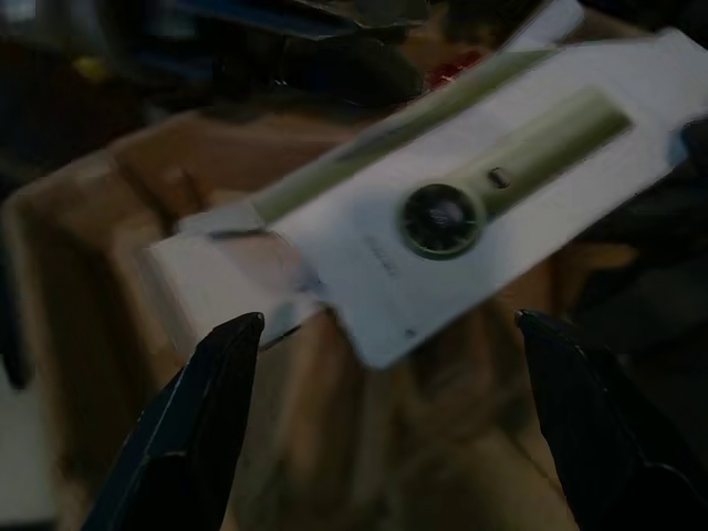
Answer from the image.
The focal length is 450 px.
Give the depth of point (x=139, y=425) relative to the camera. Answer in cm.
7 cm
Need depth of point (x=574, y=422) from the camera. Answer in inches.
3 in
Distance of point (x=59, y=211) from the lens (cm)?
17 cm
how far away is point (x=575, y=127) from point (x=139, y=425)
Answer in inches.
6 in
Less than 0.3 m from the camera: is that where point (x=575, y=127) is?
yes
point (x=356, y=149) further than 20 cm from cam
no
